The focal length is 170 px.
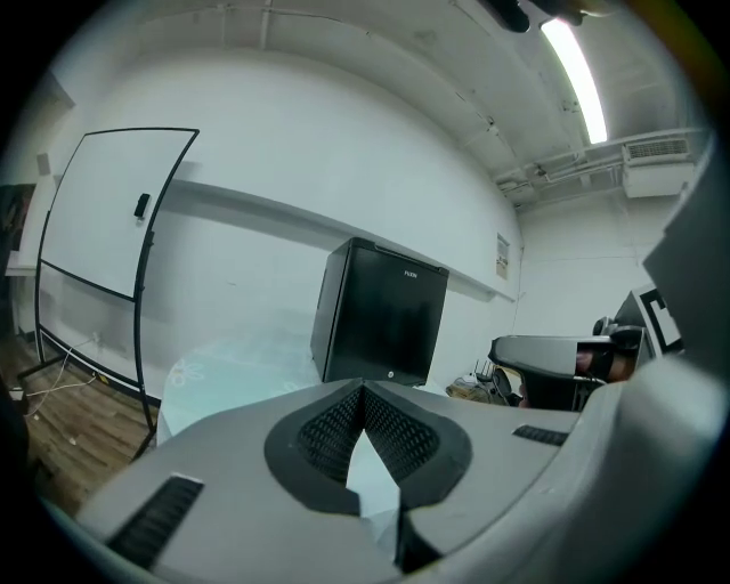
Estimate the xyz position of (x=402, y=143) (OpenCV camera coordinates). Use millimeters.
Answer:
(301, -1226, 1141)

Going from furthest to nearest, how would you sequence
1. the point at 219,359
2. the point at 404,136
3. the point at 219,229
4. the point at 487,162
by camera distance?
the point at 487,162 → the point at 404,136 → the point at 219,229 → the point at 219,359

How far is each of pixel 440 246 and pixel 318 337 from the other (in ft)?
3.844

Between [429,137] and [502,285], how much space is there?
1.861 metres

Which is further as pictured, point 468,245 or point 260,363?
point 468,245

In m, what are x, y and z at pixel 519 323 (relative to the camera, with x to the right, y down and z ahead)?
(2.215, 0.453, 1.973)

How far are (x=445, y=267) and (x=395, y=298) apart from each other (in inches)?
41.27

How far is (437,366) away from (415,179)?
5.529ft

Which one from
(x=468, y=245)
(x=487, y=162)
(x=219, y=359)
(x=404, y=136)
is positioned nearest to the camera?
(x=219, y=359)

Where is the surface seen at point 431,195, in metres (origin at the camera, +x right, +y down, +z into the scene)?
(0.548, -0.799, 1.267)

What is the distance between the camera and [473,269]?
1.518m

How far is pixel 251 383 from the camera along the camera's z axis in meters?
0.410

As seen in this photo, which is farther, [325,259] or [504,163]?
[504,163]

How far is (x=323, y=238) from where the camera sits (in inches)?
41.99

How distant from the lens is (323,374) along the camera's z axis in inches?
19.22

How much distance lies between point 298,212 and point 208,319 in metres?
0.832

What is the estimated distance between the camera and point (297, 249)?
1003 millimetres

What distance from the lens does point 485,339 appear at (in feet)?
6.166

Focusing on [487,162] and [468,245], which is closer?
[468,245]

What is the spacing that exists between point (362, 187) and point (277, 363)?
108.5 centimetres

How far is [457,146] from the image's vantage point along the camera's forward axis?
146.9 centimetres

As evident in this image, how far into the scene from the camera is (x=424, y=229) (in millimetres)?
1234

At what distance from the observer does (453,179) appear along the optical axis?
1.396 meters
